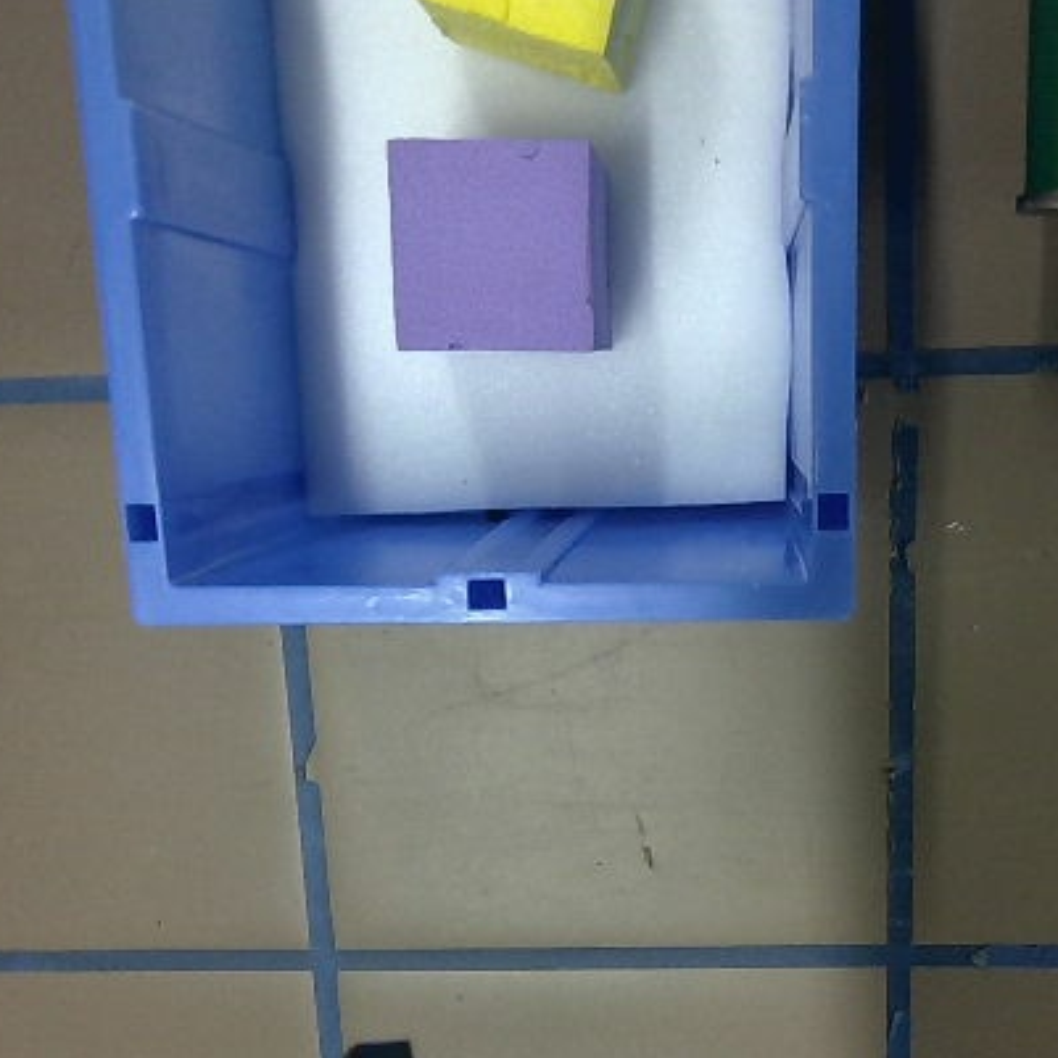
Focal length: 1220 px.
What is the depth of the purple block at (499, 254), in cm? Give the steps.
Actual size: about 6.0 cm
Edges: (499, 141), (499, 349)
Size in the image = 349 - 141 = 208 px
Depth = focal length * actual size / size in the image = 1220 * 6.0 / 208 = 35.2 cm
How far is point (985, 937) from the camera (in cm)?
49.9
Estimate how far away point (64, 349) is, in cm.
46.8
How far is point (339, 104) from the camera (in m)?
0.415
